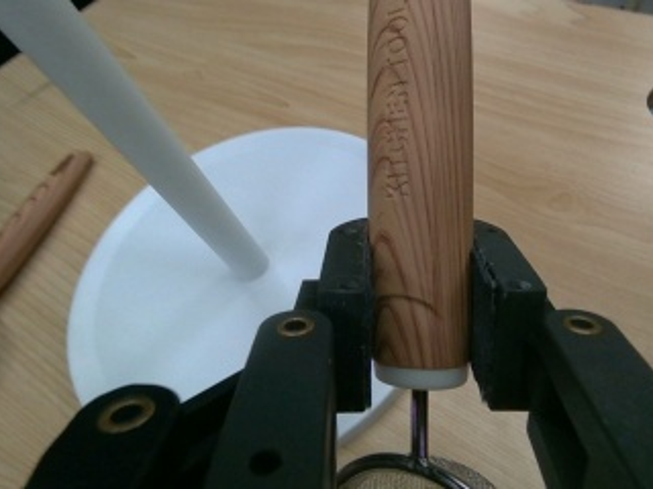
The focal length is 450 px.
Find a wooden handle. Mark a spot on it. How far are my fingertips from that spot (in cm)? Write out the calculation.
Where the fingertips would meet: pixel (423, 269), depth ≈ 11.2 cm
Wooden handle: pixel (421, 96), depth ≈ 9.0 cm
Ahead = object depth - fingertip depth = 9.0 - 11.2 = -2.2 cm
Right of the fingertips ≈ -0.2 cm
Down from the fingertips ≈ -3.6 cm
Straight-line distance = √(ahead² + right² + down²) = √((-2.2)² + (-0.2)² + (-3.6)²) = 4.2 cm
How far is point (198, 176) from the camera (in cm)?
18.3
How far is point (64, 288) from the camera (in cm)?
26.7
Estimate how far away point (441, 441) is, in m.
0.193
